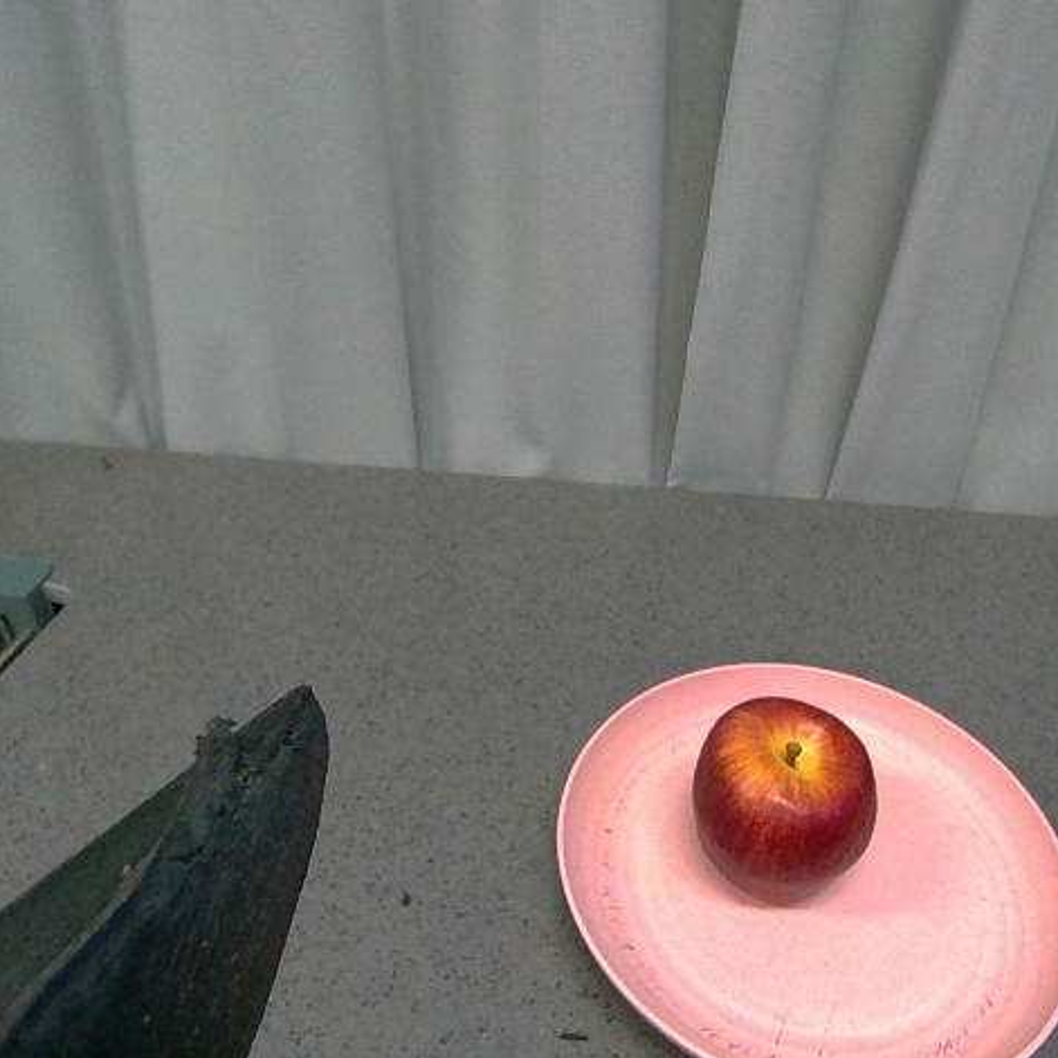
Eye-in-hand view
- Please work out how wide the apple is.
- Approximately 0.076 m
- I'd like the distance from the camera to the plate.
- Approximately 0.372 m
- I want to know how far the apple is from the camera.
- Approximately 0.361 m
